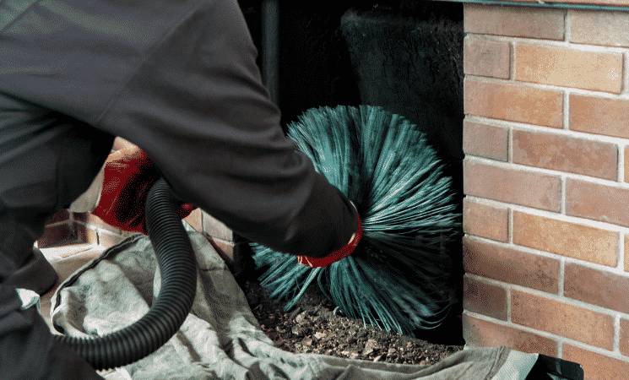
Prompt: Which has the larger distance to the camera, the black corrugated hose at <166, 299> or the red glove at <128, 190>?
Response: The red glove.

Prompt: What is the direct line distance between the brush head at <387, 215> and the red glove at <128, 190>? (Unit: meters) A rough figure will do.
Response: 0.5m.

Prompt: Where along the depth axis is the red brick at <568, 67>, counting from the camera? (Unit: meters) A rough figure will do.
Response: 1.7m.

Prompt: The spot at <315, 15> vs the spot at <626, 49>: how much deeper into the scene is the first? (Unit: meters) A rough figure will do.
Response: 0.5m.

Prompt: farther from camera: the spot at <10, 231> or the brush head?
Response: The brush head.

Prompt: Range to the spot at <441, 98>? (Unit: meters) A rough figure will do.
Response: 2.0m.

